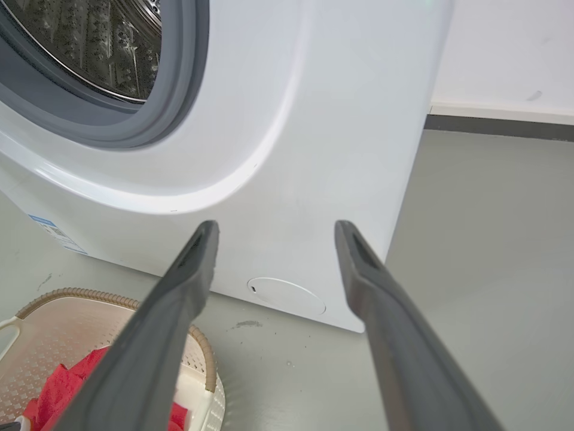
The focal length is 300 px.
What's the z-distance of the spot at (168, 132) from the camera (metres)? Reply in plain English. The distance from the camera to the spot at (168, 132) comes out to 0.267 meters.
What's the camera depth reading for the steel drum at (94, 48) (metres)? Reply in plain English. The steel drum at (94, 48) lies at roughly 0.506 meters from the camera.
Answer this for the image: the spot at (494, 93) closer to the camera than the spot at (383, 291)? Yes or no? No
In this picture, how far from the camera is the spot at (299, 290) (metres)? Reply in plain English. In this image, the depth of the spot at (299, 290) is roughly 0.389 meters.
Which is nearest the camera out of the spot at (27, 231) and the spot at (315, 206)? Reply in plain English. Of the spot at (27, 231) and the spot at (315, 206), nearest the camera position is the spot at (315, 206).
